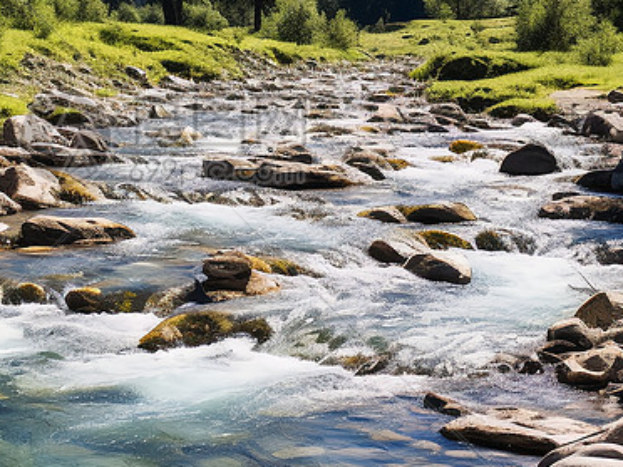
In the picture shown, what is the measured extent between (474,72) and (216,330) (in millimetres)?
36159

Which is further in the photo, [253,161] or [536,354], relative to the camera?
[253,161]

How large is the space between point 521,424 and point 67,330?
560 cm

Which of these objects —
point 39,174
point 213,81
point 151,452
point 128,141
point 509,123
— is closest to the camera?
point 151,452

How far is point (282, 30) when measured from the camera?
192 feet

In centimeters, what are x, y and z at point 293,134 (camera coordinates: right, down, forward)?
(-66, -349, 2828)

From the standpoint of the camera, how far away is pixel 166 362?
9.54m

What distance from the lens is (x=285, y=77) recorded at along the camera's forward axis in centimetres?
4603

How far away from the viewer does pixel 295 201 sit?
1911 cm

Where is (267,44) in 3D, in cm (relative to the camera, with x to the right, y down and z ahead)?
(-291, -1243, 5187)

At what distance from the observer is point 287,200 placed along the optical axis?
19.3m

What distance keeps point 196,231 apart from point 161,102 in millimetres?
18568

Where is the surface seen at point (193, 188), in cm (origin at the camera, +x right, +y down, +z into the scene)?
(-296, -112, 1982)

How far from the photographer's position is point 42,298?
37.2 ft

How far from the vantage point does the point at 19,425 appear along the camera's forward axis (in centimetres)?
754

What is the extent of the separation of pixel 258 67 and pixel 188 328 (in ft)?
125

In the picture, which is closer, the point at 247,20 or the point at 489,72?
the point at 489,72

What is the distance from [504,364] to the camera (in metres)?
9.78

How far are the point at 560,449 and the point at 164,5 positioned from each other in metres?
53.0

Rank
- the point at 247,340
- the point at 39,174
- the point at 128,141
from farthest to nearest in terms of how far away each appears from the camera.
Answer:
the point at 128,141 > the point at 39,174 > the point at 247,340

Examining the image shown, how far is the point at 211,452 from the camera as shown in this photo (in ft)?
23.9

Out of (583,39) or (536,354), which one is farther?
(583,39)

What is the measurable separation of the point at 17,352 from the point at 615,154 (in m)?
20.0
